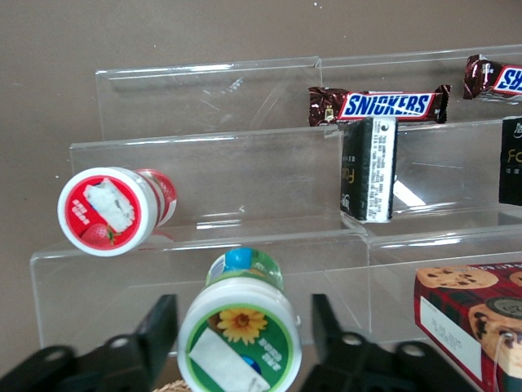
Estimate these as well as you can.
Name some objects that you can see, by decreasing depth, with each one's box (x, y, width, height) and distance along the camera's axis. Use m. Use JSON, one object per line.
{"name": "clear plastic display rack", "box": [31, 45, 491, 307], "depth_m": 0.357}
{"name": "Snickers bar", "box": [308, 85, 142, 42], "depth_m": 0.319}
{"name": "Snickers bar", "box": [463, 55, 59, 47], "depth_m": 0.315}
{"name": "black small box", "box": [340, 117, 58, 106], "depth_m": 0.219}
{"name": "red cookie box", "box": [414, 263, 108, 129], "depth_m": 0.160}

